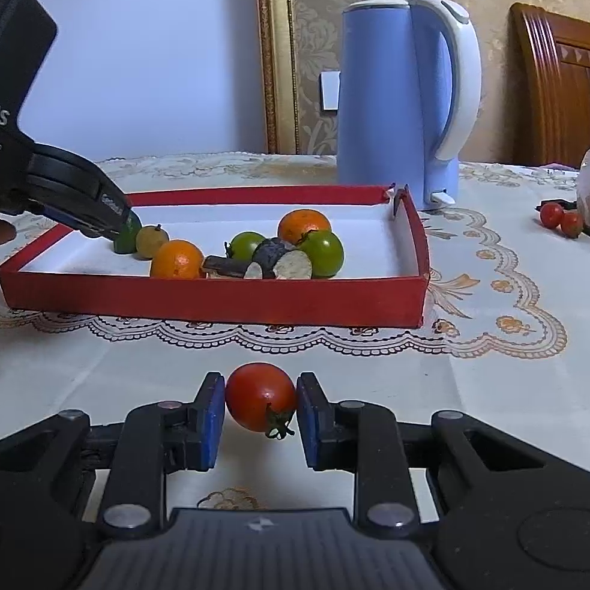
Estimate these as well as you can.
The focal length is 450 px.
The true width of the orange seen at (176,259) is 35 mm.
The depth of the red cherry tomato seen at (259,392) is 134 mm.
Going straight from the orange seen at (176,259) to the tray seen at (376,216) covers 219 mm.
